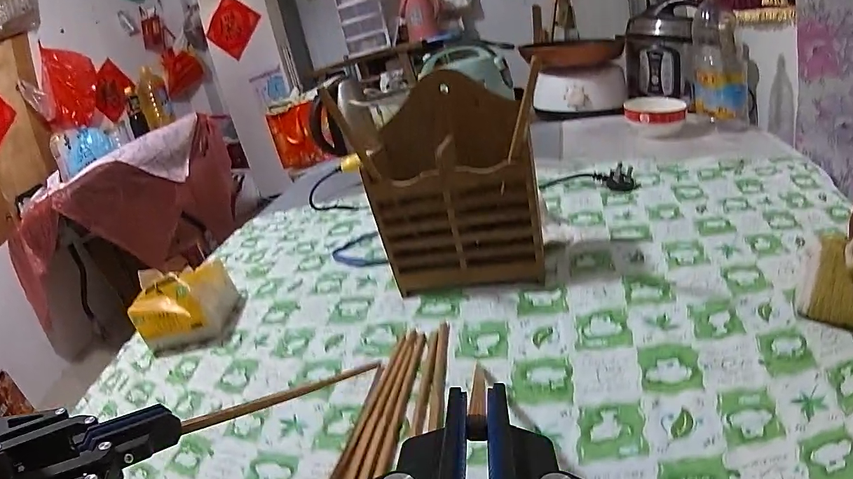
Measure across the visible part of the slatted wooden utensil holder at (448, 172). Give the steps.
Actual size ≈ 14.5 cm
Opposite edges: (365, 189), (535, 171)
Apparent size = sqrt((535 - 365)^2 + (189 - 171)^2) = 171 px
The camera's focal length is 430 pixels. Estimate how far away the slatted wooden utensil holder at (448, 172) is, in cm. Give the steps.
Depth = focal length * actual size / apparent size = 430 * 14.5 / 171 = 36.5 cm
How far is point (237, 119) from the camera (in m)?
2.27
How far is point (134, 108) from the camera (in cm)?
129.9
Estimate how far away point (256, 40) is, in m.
1.94
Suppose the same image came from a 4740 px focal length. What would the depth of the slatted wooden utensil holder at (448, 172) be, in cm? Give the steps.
Depth = focal length * actual size / apparent size = 4740 * 14.5 / 171 = 401.9 cm
